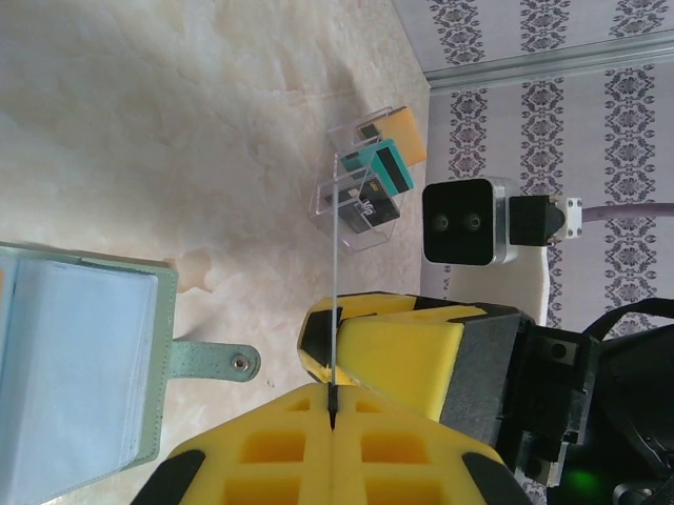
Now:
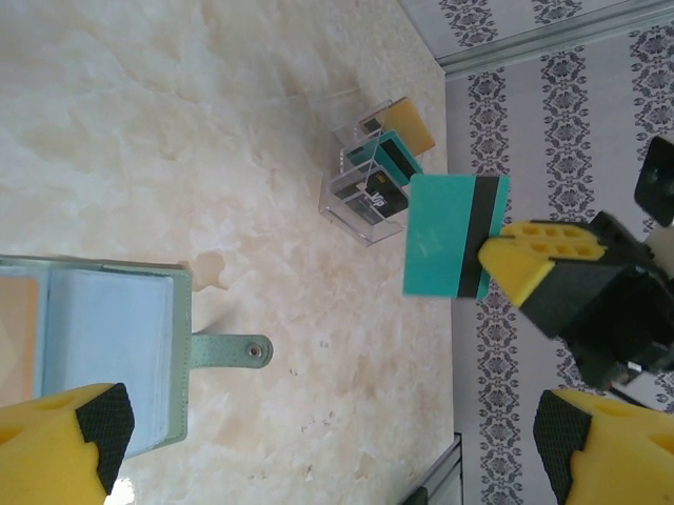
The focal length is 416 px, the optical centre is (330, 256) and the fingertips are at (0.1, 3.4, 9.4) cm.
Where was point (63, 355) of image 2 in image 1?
[26, 359]
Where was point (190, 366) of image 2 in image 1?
[167, 376]
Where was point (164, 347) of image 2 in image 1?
[142, 354]
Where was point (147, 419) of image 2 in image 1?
[117, 437]
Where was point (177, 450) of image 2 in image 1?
[146, 471]
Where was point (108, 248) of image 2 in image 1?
[88, 238]
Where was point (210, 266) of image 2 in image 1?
[196, 266]
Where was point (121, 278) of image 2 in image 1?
[101, 274]
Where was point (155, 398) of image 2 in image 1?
[127, 412]
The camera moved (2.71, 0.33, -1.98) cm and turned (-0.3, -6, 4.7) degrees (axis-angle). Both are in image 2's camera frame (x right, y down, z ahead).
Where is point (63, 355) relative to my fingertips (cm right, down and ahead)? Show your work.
Same point in image 1: (26, 359)
Lens distortion: small
Without the rotation = (26, 359) rotated by (0.3, 6, -4.7) degrees = (97, 371)
Shift in x = 97 − 63 = 34 px
Pixels from centre = 97 − 330 = -233 px
Depth = (focal length × move right − pixels from centre × move ahead) / shift = (416 × 2.71 − (-233) × (-1.98)) / 34 = (1127.36 − 461.34) / 34 = 666.02 / 34 = 19.6 cm
Right of the camera ≈ -12.7 cm
Down from the camera ≈ 4.8 cm
Offset = (right, down, depth) − fingertips = (-12.7, 4.8, 19.6) − (0.1, 3.4, 9.4) = (-12.8, 1.4, 10.2) cm
If I closed now, would that point be between the fingertips? no
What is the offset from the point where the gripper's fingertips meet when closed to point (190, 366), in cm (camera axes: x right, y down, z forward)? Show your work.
Same point in image 1: (167, 376)
Lens distortion: small
Without the rotation = (167, 376) rotated by (0.3, 6, -4.7) degrees = (225, 380)
Shift in x = 225 − 190 = 35 px
Pixels from centre = 225 − 330 = -105 px
Depth = (focal length × move right − pixels from centre × move ahead) / shift = (416 × 2.71 − (-105) × (-1.98)) / 35 = (1127.36 − 207.9) / 35 = 919.46 / 35 = 26.3 cm
Right of the camera = (x − centre x) × depth / focal length = (190 − 330) × 26.3 / 416 = -8.9 cm
Down from the camera = (y − centre y) × depth / focal length = (366 − 256) × 26.3 / 416 = 7.0 cm
Offset = (right, down, depth) − fingertips = (-8.9, 7.0, 26.3) − (0.1, 3.4, 9.4) = (-9.0, 3.6, 16.9) cm
If I closed now, would that point be between the fingertips? no
